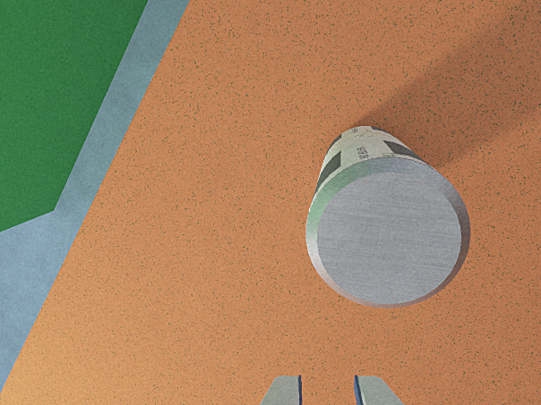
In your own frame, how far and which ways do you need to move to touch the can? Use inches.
0.8 inches right, 1.5 inches up, 1.0 inches forward
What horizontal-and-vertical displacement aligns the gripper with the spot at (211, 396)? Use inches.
3.0 inches left, 7.0 inches down
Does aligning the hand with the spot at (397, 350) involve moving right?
Yes
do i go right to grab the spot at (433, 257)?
Yes
